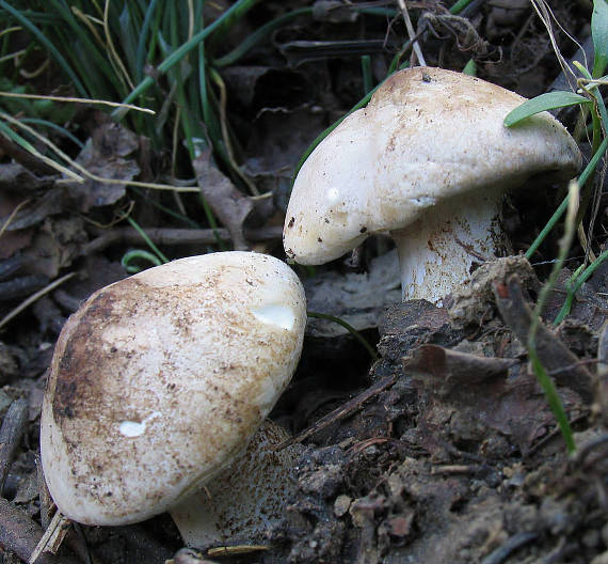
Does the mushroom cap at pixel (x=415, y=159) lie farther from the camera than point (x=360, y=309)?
nope

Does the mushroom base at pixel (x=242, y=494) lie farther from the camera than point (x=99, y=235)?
nope

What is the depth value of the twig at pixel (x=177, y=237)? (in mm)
284 mm

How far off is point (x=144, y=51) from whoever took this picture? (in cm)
28.1 cm

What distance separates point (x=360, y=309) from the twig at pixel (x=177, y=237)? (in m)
0.064 m

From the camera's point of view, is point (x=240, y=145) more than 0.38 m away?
nope

